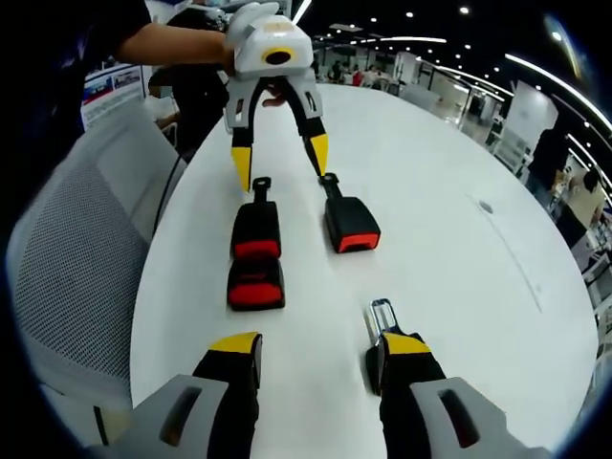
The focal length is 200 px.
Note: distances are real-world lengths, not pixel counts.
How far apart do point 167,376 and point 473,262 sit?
1.323 ft

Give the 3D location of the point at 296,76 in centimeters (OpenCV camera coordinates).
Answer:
(-1.9, -18.4, 17.8)

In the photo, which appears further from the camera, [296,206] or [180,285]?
[296,206]

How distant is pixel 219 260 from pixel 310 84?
0.751 feet

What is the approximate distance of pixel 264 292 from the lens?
0.17 meters

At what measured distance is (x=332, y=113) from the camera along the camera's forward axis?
2.001ft

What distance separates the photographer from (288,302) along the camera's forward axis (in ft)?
0.61

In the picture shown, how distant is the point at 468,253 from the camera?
23.9cm

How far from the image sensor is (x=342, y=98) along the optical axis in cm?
85.6

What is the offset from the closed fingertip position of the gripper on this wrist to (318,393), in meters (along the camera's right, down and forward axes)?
(0.001, 0.070, 0.007)

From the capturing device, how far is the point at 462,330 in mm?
166

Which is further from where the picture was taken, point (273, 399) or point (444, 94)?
point (444, 94)

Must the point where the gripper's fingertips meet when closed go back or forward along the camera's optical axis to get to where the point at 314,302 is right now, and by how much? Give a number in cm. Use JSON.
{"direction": "forward", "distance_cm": 6.3}

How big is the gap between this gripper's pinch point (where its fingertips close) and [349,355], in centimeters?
6.1

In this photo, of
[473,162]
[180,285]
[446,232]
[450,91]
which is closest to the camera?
[180,285]

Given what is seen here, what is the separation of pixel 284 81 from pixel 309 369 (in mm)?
297

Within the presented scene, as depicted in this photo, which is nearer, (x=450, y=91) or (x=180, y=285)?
(x=180, y=285)

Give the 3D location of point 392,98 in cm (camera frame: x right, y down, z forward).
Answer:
(55.1, -95.9, 109.4)

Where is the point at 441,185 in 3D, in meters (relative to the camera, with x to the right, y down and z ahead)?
(0.269, -0.108, 0.355)

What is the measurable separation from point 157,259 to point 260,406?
0.21 meters

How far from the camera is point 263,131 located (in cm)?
46.4

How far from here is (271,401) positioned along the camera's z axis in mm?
125

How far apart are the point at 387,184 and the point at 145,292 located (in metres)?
0.40

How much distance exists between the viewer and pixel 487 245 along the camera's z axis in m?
0.26

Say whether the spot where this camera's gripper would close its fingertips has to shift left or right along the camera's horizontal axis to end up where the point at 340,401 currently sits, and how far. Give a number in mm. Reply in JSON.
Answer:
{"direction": "right", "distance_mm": 19}

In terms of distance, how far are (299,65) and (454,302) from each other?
32.2 cm

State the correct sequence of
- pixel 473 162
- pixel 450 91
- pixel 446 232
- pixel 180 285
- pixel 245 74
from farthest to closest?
pixel 450 91
pixel 473 162
pixel 446 232
pixel 180 285
pixel 245 74
